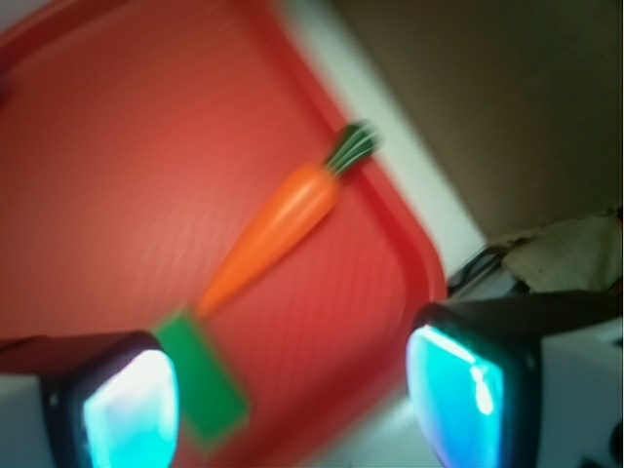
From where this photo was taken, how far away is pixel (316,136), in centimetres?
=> Roughly 19.8 cm from the viewpoint.
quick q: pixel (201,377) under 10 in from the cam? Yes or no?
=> yes
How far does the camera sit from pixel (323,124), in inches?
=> Close to 7.6 in.
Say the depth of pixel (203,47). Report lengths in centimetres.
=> That's 20.2 cm.
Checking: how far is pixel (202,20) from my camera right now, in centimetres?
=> Approximately 20.4 cm.
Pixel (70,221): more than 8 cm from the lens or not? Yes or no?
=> yes
